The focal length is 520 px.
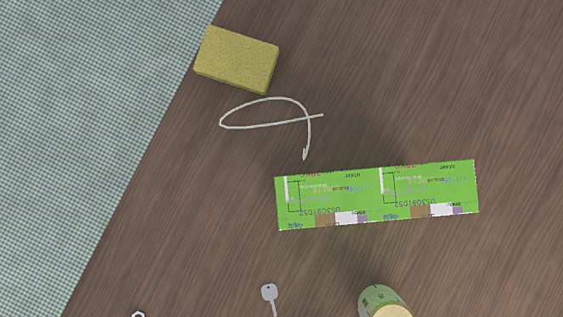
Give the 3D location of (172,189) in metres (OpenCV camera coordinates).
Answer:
(-0.170, 0.049, 0.815)

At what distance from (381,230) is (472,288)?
0.546ft

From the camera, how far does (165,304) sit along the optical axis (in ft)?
2.647

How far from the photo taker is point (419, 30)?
817mm

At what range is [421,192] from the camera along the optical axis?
506mm

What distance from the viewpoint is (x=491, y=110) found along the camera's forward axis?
80.7cm

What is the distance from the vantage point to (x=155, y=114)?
1.725 meters

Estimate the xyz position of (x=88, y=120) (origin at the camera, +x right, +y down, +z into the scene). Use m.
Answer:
(-0.636, -0.125, 1.731)

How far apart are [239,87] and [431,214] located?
40.7 centimetres

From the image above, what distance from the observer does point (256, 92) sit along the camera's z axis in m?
0.804

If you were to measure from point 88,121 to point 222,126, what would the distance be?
3.503 ft

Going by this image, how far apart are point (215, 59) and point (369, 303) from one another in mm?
420

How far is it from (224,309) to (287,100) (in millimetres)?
340

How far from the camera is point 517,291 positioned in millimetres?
792

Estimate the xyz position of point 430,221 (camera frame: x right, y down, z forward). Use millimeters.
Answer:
(232, 99, 802)

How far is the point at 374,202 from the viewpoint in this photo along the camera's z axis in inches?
19.94

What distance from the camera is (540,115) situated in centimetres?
80.5
